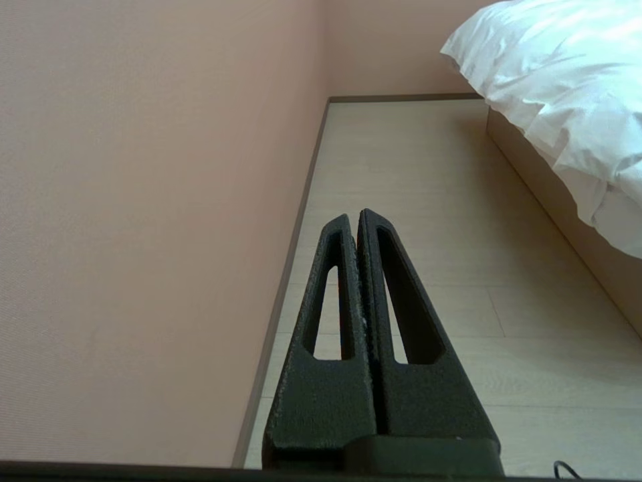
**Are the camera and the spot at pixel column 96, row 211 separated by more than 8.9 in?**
yes

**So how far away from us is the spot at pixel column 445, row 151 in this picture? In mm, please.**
2042 mm

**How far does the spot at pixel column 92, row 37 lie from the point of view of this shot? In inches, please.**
14 in

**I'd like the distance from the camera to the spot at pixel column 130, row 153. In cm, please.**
42 cm

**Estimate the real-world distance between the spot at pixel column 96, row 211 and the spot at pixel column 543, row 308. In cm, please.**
105 cm

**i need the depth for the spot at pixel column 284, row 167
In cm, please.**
125 cm

